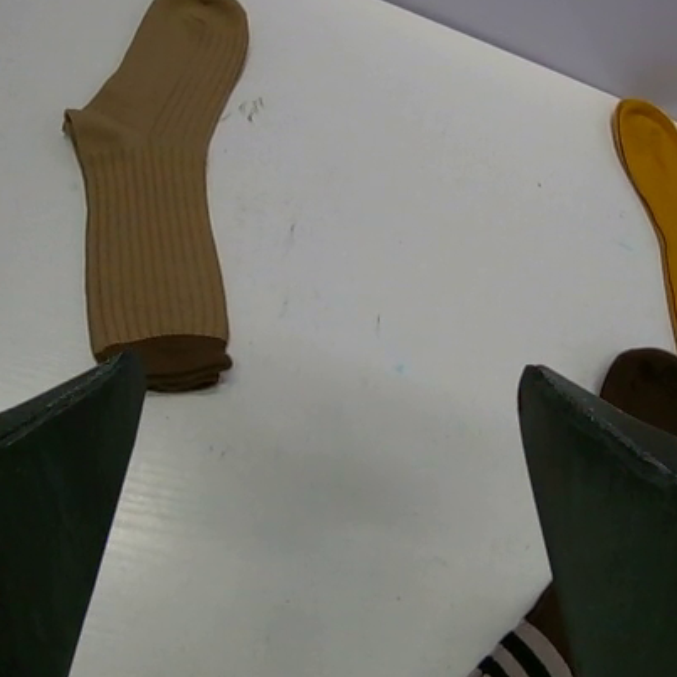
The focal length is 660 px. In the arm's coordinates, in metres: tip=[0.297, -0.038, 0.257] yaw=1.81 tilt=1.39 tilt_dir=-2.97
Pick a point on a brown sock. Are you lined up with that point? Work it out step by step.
Brown sock: pixel (143, 133)
Where the gripper would land, going straight down: (191, 533)
Error right in the picture ~ -0.066 m
Error up in the picture ~ 0.250 m
Picture right, in the arm's axes = (cos(yaw), sin(yaw)) = (cos(1.81), sin(1.81)) = (-0.237, 0.972)
Picture up, in the arm's axes = (-sin(yaw), cos(yaw)) = (-0.972, -0.237)
Move = error right * picture right + error up * picture up = -0.066 * (-0.237, 0.972) + 0.250 * (-0.972, -0.237) = (-0.227, -0.123) m
Target = tip + move = (0.297, -0.038) + (-0.227, -0.123) = (0.070, -0.161) m
Distance to move = sqrt((-0.227)**2 + (-0.123)**2) = 0.258 m
Lined up (within 0.02 m)? 0.258 >= 0.02, so no
